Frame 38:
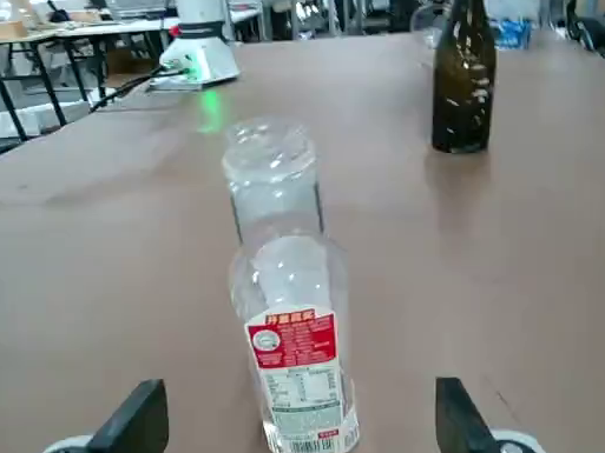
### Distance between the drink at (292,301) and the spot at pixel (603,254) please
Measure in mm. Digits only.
351

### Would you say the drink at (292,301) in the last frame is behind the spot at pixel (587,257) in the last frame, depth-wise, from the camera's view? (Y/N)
N.

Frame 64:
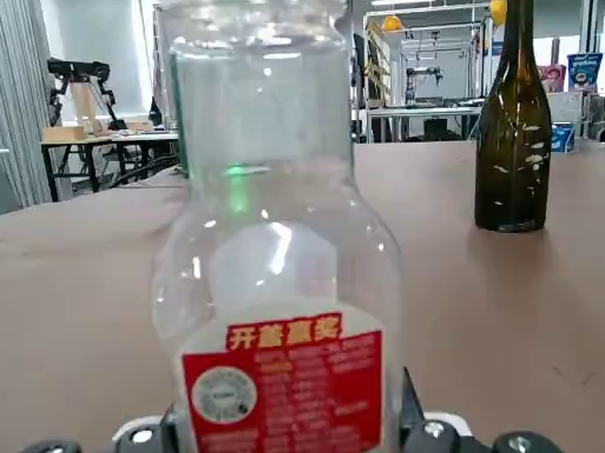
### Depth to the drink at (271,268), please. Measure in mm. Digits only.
100

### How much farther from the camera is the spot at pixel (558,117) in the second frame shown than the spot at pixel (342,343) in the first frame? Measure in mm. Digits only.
1007

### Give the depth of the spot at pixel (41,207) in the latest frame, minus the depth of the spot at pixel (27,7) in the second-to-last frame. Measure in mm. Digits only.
-2231

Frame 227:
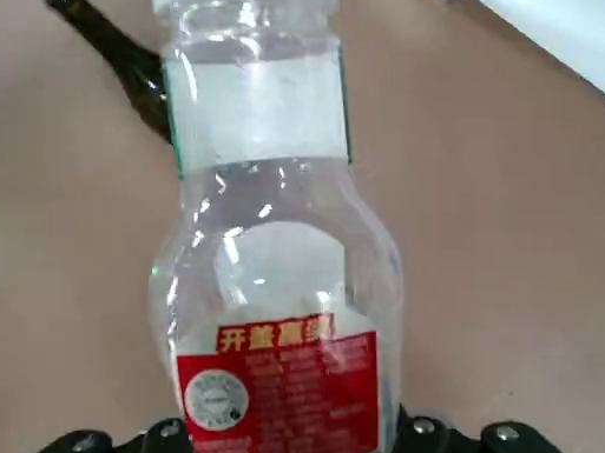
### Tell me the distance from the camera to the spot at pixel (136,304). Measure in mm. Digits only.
623

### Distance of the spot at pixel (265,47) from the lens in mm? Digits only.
98

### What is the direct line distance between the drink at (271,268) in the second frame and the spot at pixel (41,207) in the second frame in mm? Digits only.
866

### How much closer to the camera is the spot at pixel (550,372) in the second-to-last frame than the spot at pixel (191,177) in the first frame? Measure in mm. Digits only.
409

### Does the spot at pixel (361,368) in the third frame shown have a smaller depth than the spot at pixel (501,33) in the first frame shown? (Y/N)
Y.

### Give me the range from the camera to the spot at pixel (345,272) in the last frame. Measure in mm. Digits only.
95

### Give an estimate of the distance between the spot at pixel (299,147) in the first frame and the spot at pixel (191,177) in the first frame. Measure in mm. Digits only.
499

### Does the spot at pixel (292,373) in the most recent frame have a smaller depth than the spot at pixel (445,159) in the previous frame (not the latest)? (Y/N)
Y.

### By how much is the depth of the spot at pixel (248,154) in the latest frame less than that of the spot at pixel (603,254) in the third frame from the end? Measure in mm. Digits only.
315

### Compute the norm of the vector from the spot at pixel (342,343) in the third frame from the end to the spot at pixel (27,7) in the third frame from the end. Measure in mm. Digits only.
3680

